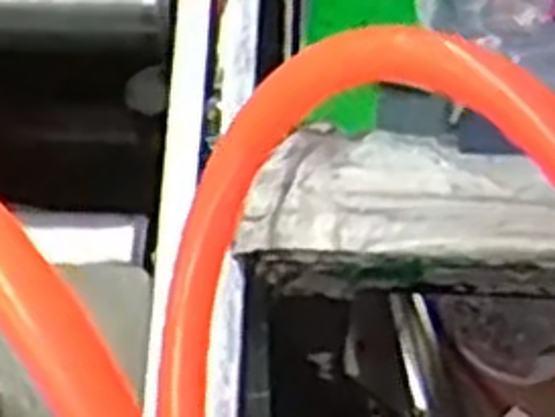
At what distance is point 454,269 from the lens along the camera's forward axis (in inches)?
21.00

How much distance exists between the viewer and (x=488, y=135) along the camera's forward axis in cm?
53.3

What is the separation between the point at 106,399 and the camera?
13.6 centimetres

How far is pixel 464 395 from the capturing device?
90.5cm

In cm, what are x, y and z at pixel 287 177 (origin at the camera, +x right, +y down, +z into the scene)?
(0.4, -1.3, 52.8)

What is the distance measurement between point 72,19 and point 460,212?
243mm

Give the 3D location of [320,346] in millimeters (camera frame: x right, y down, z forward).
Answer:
(21, 69, 620)

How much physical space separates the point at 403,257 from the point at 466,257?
27 mm

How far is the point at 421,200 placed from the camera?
52.6cm

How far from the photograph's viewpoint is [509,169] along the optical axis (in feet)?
1.73

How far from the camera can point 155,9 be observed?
0.64 m

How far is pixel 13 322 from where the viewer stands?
0.13 m

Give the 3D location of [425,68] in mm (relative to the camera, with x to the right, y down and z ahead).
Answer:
(21, -20, 176)

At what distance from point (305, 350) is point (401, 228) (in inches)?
4.76

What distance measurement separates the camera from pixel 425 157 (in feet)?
1.77
